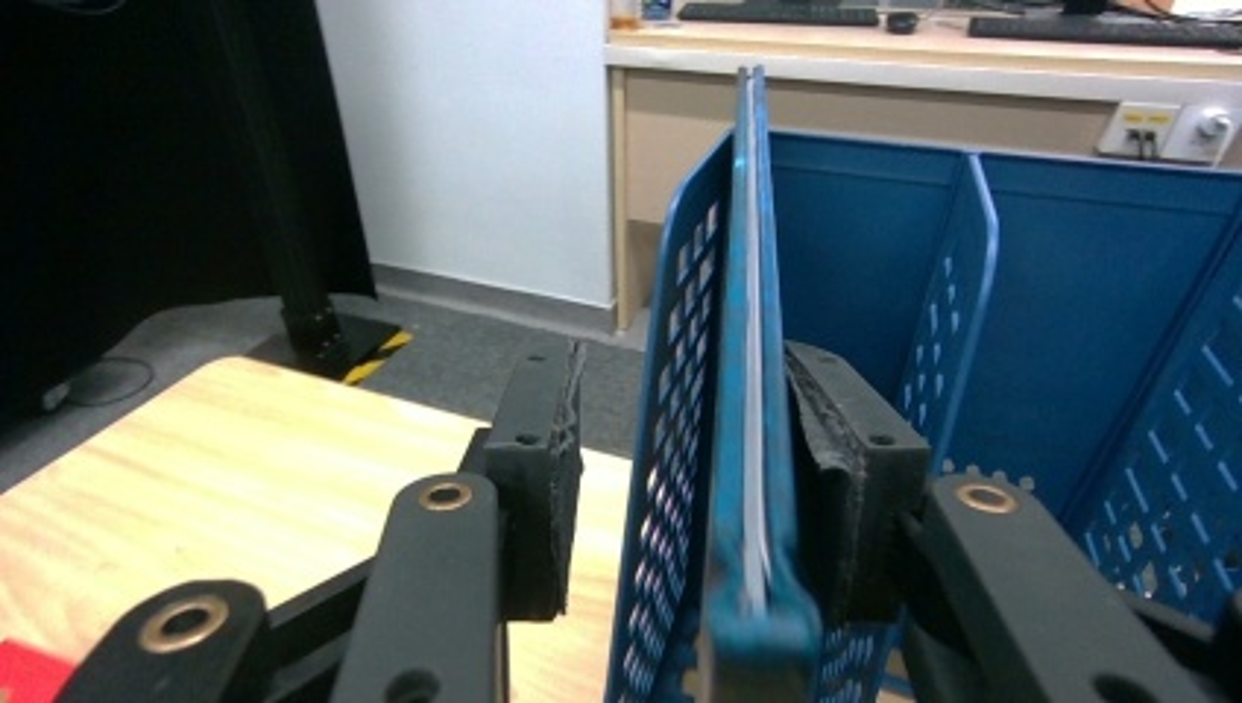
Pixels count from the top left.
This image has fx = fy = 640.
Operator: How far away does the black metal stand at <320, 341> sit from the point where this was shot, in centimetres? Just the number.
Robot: 162.8
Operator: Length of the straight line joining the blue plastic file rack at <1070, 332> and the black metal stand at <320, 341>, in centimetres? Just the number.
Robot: 167.8
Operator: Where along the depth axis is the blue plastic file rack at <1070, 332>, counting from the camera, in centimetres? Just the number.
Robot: 23.4
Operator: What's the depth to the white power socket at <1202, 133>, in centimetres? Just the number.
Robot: 103.5
